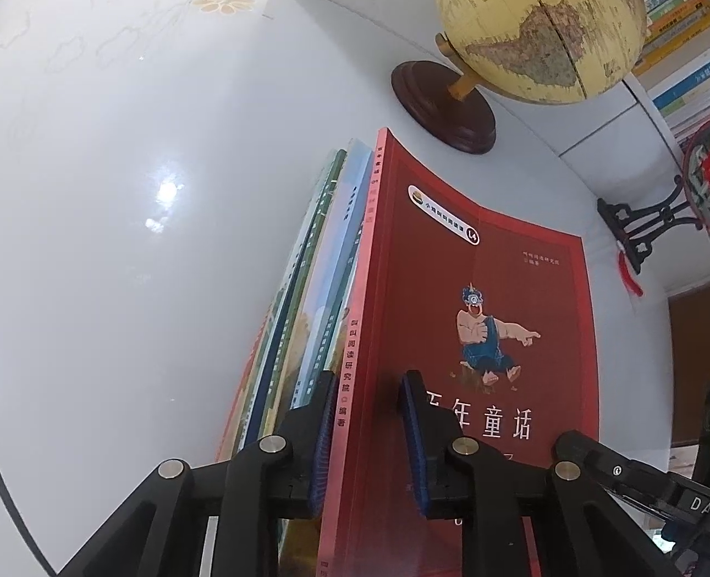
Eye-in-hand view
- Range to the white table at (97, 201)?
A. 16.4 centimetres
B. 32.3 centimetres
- A.
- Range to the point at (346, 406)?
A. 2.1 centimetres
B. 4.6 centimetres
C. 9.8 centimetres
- C.
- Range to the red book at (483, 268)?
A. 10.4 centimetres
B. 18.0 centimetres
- B.
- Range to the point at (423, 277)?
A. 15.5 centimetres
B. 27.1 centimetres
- A.
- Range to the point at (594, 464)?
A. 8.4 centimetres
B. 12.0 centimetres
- B.
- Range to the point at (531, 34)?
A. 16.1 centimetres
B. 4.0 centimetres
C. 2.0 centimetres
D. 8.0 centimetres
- A.
